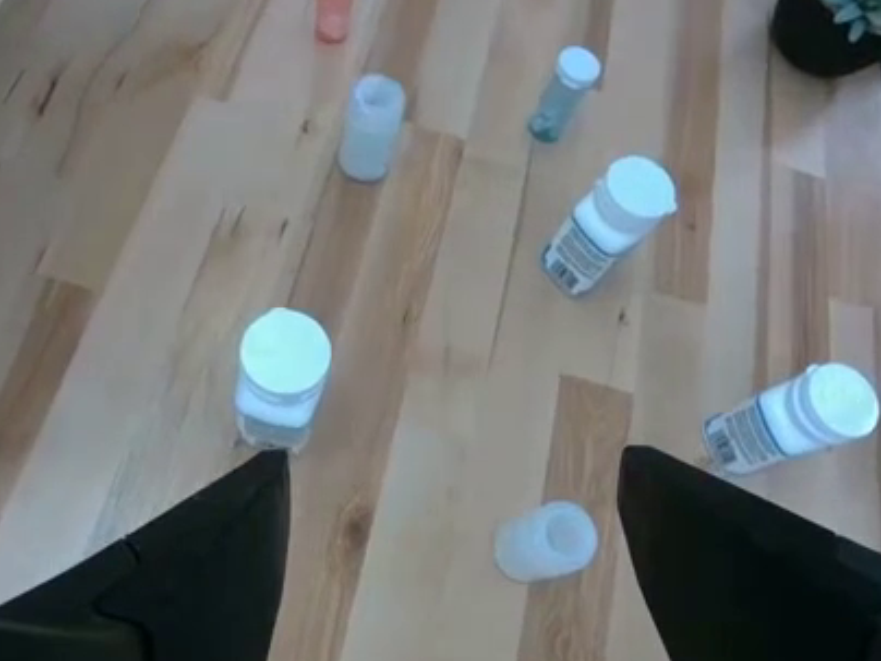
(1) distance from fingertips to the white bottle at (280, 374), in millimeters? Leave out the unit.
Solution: 198
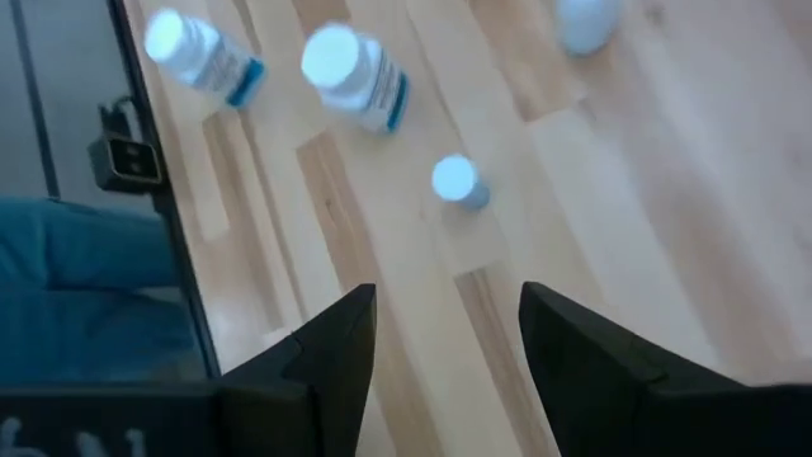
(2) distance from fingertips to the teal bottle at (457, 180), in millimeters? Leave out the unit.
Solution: 138
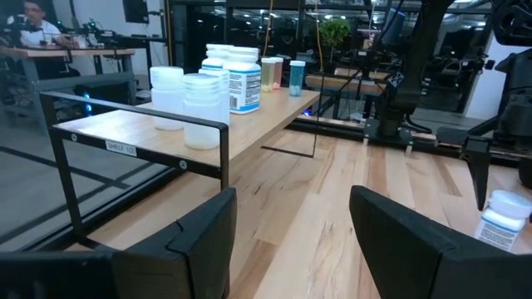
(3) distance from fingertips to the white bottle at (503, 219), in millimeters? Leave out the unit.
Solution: 350
